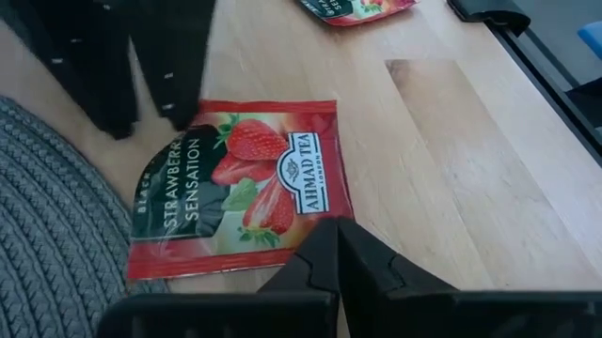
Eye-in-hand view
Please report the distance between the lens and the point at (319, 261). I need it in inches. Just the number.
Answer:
2.8
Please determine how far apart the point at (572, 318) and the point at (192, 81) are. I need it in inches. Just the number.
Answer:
4.4
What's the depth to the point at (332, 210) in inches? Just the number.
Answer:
4.3
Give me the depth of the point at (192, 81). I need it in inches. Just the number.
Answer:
4.2
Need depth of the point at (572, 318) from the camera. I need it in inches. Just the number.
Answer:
1.4
